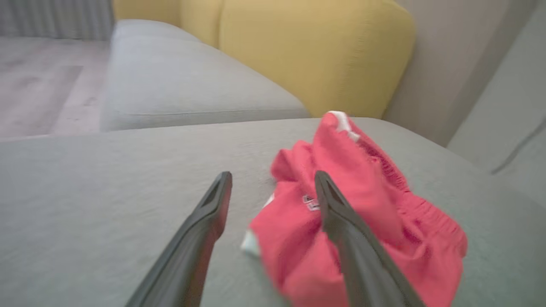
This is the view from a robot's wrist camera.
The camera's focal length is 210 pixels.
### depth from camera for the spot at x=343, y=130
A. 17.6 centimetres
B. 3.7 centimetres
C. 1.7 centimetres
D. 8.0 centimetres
A

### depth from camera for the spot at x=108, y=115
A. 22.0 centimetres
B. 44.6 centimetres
B

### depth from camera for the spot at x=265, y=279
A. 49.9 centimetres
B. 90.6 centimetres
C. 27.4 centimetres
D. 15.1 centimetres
D

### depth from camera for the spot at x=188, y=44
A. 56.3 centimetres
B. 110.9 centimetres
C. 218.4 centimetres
B

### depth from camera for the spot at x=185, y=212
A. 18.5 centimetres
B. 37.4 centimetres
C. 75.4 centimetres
A

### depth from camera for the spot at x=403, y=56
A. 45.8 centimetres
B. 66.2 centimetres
B

